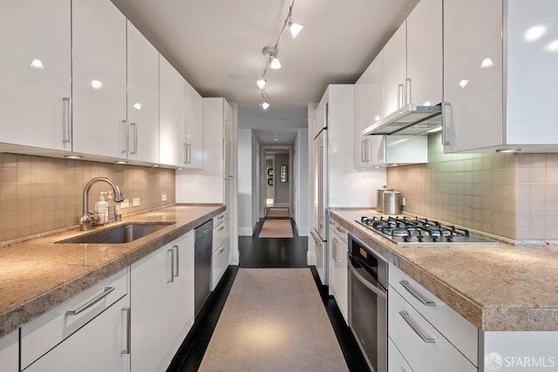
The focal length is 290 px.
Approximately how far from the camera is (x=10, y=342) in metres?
0.75

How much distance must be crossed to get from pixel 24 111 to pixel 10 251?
2.18ft

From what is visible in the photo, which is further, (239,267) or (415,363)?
(239,267)

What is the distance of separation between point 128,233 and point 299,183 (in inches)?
198

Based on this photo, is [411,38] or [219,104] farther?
[219,104]

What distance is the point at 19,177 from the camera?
1.52 metres

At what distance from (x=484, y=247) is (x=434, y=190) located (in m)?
0.92

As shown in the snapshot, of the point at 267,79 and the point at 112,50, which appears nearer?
the point at 112,50

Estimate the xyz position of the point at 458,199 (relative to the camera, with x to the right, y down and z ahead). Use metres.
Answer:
(1.18, 0.09, 1.93)

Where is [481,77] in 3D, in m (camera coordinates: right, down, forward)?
(0.83, -0.44, 1.20)

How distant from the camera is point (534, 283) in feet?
2.95

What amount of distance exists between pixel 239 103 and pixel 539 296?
4.29 metres

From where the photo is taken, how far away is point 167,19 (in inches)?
86.7

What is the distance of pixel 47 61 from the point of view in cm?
123

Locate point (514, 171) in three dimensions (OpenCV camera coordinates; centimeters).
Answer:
(116, -7, 144)

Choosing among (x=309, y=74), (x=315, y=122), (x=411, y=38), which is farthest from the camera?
(x=315, y=122)

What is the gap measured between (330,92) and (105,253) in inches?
102

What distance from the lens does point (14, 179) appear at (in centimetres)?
149

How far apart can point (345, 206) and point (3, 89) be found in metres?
2.77

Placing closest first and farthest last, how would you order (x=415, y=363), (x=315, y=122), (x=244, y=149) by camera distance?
(x=415, y=363)
(x=315, y=122)
(x=244, y=149)

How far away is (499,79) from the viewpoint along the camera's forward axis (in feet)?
3.64

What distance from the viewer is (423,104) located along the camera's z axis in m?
1.71

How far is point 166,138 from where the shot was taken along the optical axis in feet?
8.49
